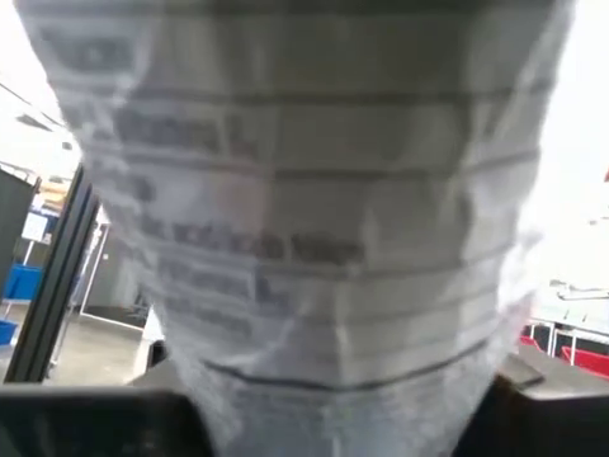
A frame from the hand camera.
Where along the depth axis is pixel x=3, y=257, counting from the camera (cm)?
Looks like 267.2 cm.
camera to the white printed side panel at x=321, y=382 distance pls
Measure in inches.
I'd say 2.1 in.
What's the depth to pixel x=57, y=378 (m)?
About 3.848 m from the camera.
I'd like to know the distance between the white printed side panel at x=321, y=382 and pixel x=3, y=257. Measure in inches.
It's about 130.4 in.
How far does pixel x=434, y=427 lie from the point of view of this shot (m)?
I'd say 0.063 m.
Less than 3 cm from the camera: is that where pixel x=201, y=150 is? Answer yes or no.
no
